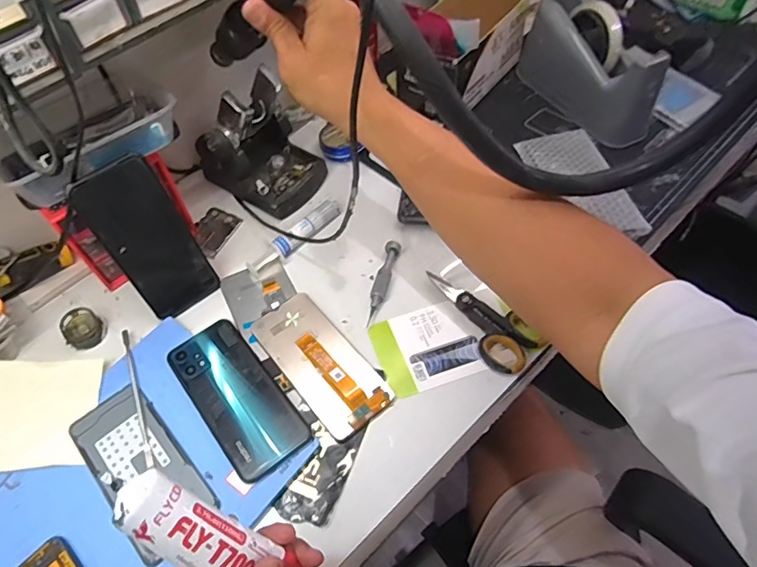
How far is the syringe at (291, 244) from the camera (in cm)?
56.5
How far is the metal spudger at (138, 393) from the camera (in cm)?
47.7
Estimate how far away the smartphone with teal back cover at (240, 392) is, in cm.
47.0
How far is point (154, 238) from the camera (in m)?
0.487
